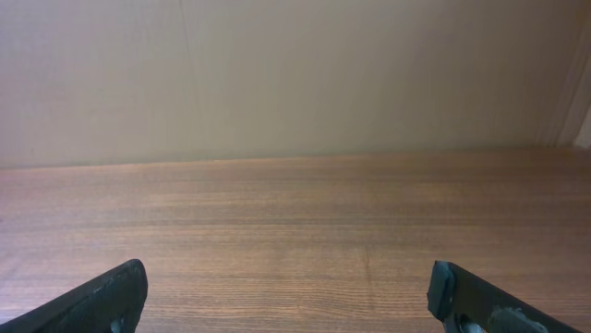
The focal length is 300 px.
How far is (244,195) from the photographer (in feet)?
1.64

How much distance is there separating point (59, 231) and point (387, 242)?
18.47 inches

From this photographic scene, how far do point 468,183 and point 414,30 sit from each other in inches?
11.17

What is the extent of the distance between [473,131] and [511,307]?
63.8cm

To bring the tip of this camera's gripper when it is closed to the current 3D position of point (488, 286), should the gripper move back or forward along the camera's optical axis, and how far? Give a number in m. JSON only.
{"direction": "back", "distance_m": 0.021}

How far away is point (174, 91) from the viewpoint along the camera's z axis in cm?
59.8

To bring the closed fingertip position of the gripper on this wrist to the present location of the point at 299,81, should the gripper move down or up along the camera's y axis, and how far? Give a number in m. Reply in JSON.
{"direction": "up", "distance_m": 0.197}

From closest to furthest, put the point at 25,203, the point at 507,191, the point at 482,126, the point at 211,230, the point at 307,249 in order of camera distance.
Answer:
1. the point at 307,249
2. the point at 211,230
3. the point at 507,191
4. the point at 25,203
5. the point at 482,126

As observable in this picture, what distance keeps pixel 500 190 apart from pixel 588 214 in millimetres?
100

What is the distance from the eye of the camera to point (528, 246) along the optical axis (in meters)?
0.35

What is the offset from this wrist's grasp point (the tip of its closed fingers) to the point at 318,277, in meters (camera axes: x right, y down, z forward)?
(0.029, 0.089, 0.236)

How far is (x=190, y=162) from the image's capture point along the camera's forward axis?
2.101 feet

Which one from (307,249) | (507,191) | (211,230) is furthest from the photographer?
(507,191)

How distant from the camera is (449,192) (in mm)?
466

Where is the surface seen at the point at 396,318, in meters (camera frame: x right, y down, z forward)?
(0.098, 0.143, 0.279)

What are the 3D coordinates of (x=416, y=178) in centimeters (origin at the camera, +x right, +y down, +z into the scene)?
(21.4, 2.1, 51.5)

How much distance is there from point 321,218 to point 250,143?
278mm

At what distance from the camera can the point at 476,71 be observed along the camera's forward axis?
55.6 cm

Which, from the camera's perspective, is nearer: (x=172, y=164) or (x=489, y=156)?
(x=489, y=156)

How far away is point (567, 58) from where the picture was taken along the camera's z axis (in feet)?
1.76

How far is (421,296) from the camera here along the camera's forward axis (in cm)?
30.0

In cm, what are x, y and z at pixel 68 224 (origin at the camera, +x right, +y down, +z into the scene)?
(-34.4, 9.0, 45.6)

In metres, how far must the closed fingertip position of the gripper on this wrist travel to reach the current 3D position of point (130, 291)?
0.05

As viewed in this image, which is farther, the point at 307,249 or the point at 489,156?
the point at 489,156

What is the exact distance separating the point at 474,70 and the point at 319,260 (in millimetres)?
468

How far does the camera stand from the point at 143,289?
0.09 m

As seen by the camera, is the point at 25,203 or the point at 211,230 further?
the point at 25,203
